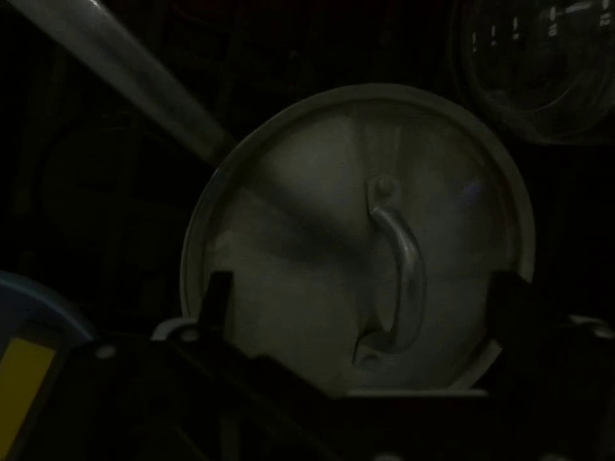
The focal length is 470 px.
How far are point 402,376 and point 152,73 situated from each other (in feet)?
0.68

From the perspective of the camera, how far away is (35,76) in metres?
0.28

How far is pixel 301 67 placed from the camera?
32.8 centimetres

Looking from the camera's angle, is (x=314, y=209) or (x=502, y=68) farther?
(x=502, y=68)

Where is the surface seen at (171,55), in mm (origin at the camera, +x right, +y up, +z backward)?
(-90, 116, -305)

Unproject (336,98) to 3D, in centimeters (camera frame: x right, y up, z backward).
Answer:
(1.3, 6.4, -22.8)

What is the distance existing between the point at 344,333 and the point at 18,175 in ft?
0.75

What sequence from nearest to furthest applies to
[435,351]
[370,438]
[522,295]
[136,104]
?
[370,438] → [522,295] → [136,104] → [435,351]

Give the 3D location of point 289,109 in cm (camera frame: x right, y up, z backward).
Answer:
(-0.9, 5.8, -22.3)

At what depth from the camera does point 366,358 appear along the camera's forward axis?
0.847 feet

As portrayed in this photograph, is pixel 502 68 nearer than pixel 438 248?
No

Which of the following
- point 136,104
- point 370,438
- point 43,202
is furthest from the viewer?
point 43,202

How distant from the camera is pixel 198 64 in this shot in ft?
1.02

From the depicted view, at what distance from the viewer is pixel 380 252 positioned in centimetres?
24.7

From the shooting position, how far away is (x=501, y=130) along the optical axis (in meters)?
0.35

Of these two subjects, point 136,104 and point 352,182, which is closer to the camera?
point 136,104

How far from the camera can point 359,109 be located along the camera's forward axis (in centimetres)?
23.5

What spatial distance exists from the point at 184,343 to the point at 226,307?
0.02 m

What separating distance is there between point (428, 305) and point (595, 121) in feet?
0.49

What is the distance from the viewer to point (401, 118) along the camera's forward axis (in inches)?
9.48

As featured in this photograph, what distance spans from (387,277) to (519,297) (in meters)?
0.11

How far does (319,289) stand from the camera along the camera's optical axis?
0.25 meters

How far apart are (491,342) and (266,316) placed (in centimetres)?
13.0
